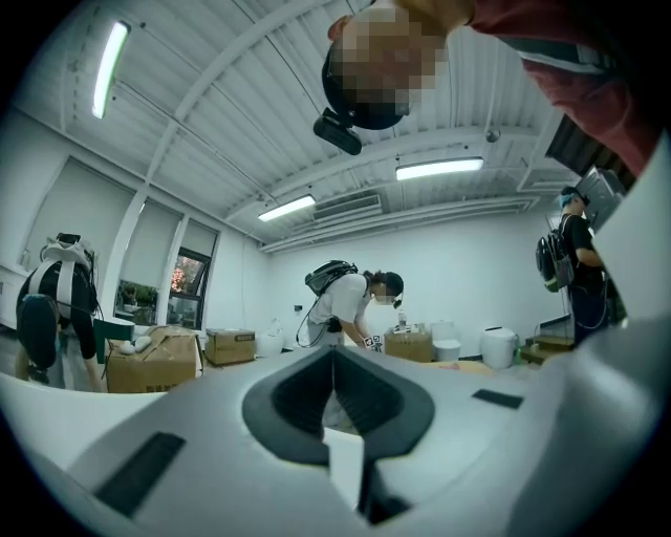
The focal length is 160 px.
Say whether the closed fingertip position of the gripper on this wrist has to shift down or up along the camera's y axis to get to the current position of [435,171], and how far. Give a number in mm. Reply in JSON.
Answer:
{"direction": "up", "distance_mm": 1233}

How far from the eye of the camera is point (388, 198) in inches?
104.05

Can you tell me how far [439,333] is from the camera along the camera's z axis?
1973 millimetres

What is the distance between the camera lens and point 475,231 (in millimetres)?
2302

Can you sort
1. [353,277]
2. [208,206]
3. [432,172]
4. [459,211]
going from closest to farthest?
[353,277] < [432,172] < [459,211] < [208,206]

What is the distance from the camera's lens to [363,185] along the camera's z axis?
2357mm

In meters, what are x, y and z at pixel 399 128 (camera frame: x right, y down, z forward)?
(0.748, -1.615, 1.409)

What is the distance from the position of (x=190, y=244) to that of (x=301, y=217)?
7.567ft

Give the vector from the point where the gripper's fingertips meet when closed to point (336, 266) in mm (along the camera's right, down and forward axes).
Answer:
(-3, -57, 1159)

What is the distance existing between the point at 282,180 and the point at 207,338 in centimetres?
272.3

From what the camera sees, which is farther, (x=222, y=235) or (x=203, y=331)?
(x=222, y=235)

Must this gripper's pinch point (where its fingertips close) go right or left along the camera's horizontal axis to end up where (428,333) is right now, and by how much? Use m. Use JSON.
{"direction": "right", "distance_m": 1.098}

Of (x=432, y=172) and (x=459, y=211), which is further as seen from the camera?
(x=459, y=211)

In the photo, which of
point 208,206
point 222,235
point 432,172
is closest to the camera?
point 432,172

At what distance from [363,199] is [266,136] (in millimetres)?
1644

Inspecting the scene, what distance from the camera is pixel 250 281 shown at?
340.4 cm

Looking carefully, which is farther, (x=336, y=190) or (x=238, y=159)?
(x=336, y=190)

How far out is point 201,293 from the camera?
2.582 m

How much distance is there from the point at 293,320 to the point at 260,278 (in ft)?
4.325

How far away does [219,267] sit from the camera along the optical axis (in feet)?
9.119

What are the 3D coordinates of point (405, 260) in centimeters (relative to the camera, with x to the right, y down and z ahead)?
(127.9, -12.4, 275.9)

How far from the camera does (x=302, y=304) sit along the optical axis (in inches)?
134.26

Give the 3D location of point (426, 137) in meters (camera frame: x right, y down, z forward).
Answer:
(1.038, -1.485, 1.361)

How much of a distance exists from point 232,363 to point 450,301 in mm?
3653

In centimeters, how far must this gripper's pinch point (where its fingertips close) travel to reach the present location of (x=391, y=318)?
280.5

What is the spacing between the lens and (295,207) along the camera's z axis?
2393 millimetres

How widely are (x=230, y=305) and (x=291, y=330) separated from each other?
1439 millimetres
